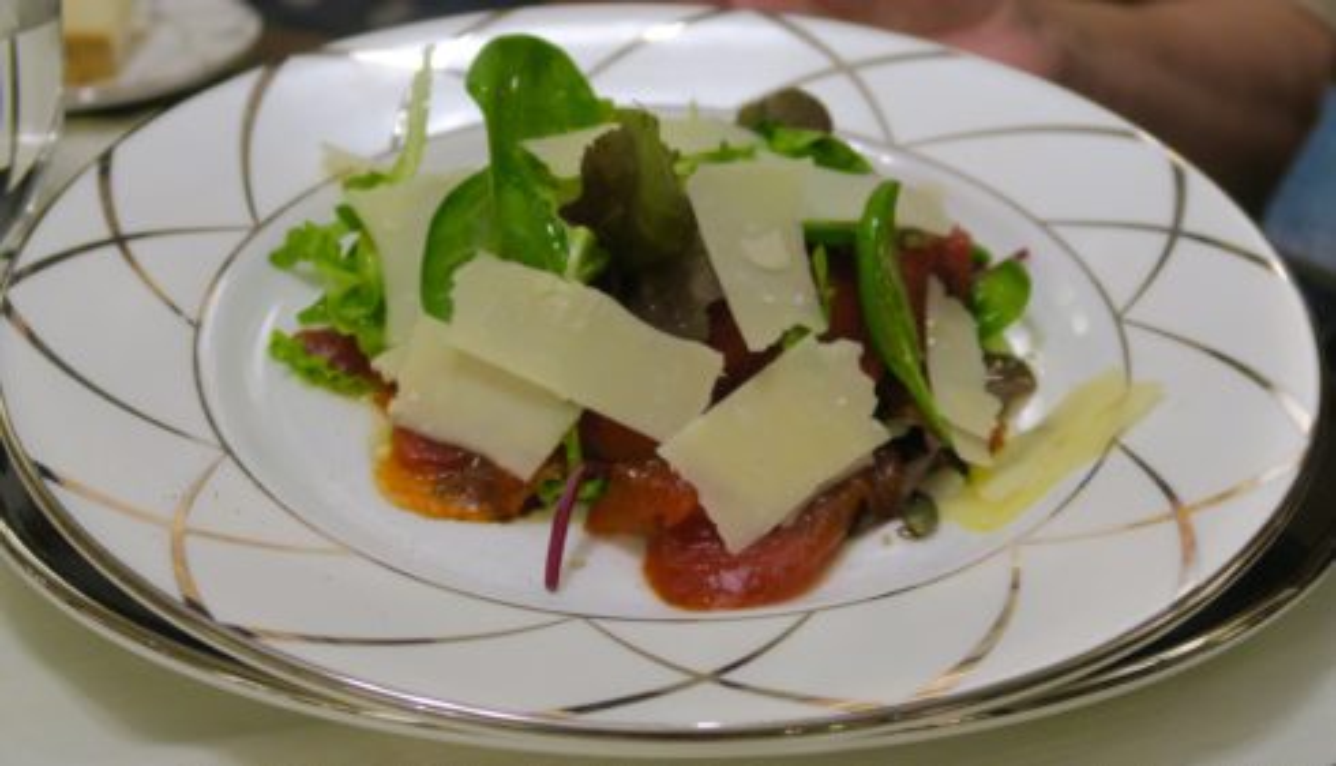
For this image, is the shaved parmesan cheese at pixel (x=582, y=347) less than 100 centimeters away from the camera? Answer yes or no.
Yes
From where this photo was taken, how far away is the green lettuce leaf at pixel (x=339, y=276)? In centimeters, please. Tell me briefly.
The green lettuce leaf at pixel (x=339, y=276) sits about 48.0 centimeters away.
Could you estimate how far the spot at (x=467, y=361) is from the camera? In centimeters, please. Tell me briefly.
44.2 centimeters, roughly.
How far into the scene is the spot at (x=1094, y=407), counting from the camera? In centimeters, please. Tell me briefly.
I'd estimate 45.1 centimeters.
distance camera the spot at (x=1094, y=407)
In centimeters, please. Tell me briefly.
Roughly 45.1 centimeters from the viewpoint.
